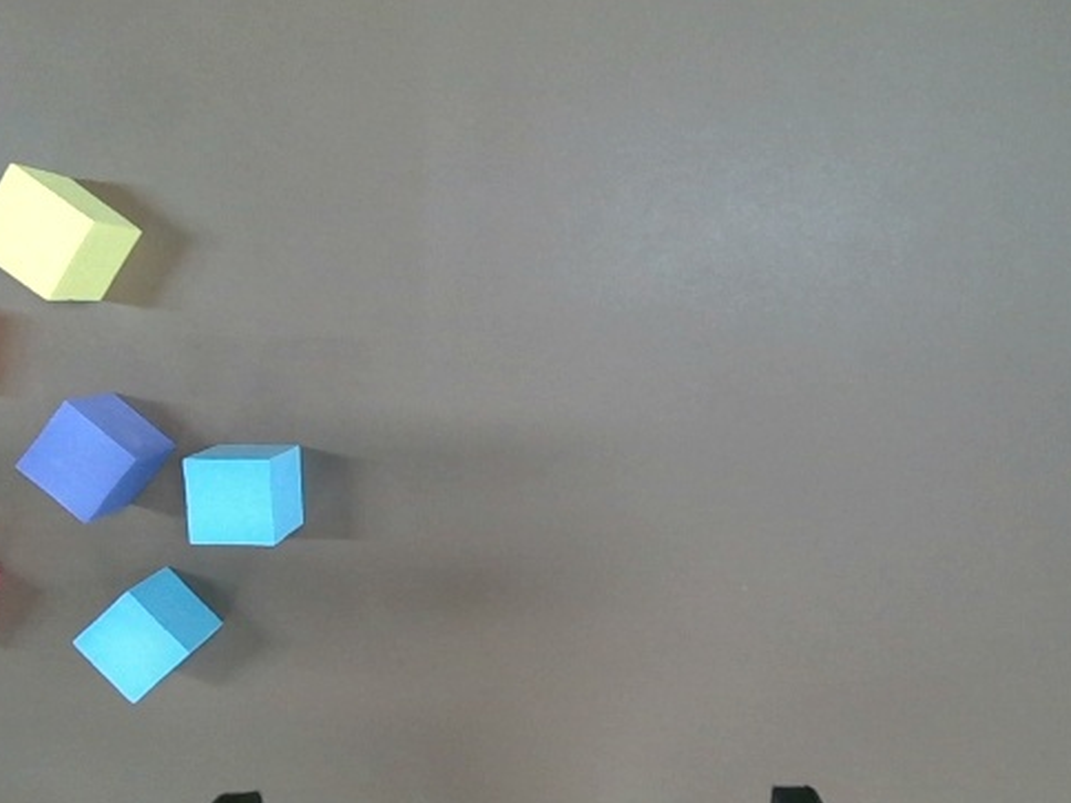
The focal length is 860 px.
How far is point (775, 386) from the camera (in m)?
0.608
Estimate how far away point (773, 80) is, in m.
0.567
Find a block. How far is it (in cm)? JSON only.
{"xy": [43, 228], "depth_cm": 53.5}
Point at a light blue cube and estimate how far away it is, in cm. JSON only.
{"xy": [156, 622], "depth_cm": 59.2}
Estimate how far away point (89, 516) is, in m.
0.577
